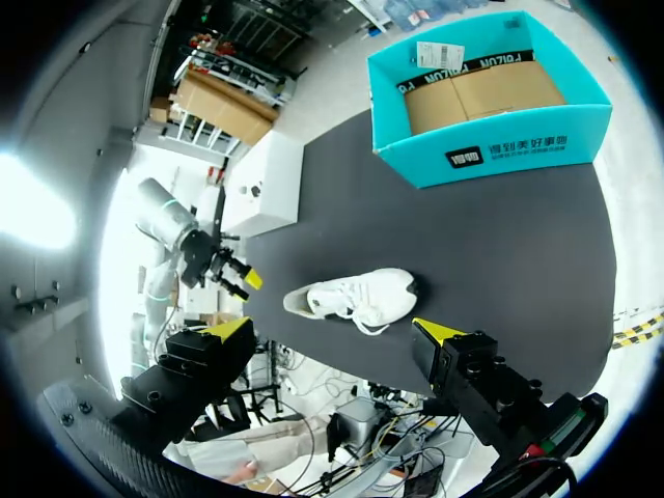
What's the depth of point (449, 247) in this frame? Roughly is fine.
35 centimeters.

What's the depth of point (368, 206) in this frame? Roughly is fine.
50 centimeters.

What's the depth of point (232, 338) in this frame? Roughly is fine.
9 centimeters.

